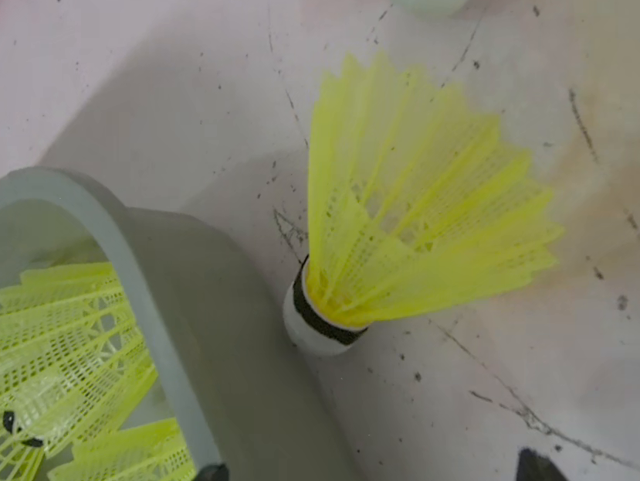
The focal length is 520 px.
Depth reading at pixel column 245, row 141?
~19.0 cm.
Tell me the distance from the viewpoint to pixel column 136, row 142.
~22.6 cm.
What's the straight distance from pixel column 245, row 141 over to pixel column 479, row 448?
~12.1 cm.
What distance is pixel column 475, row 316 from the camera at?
~14.4 cm.
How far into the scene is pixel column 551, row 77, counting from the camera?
~12.7 cm.
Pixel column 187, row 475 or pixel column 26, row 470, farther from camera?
Pixel column 26, row 470.
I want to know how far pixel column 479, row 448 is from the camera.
~14.6 cm.
